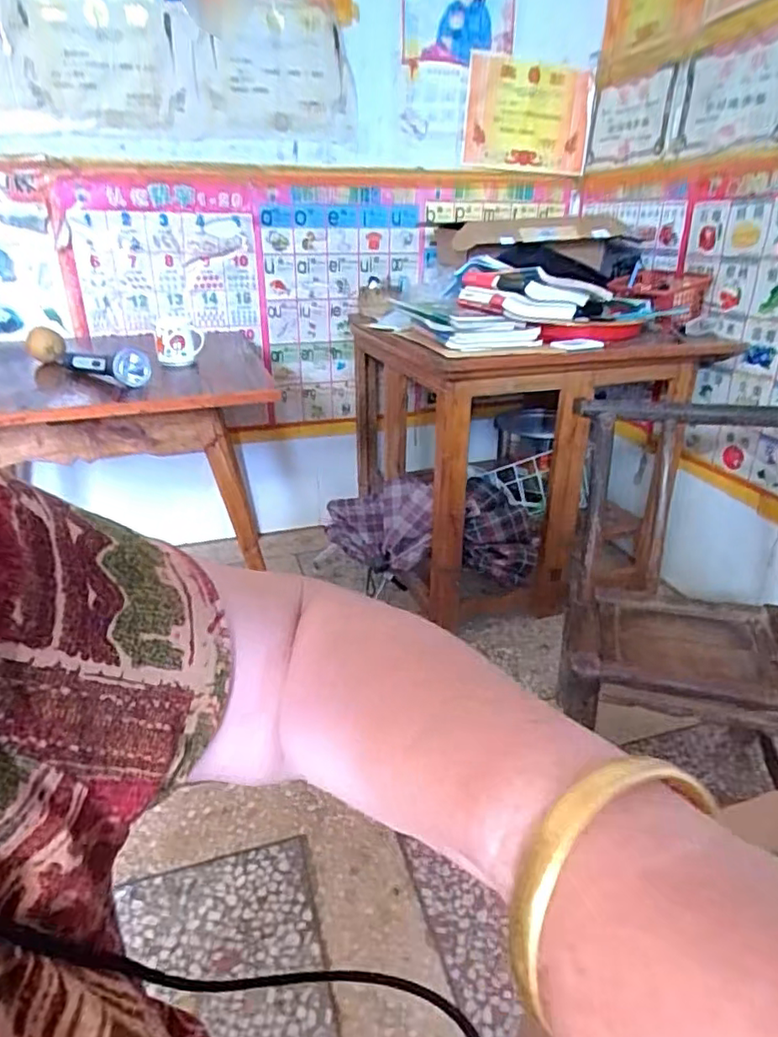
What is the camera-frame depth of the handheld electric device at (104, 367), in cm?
116.5
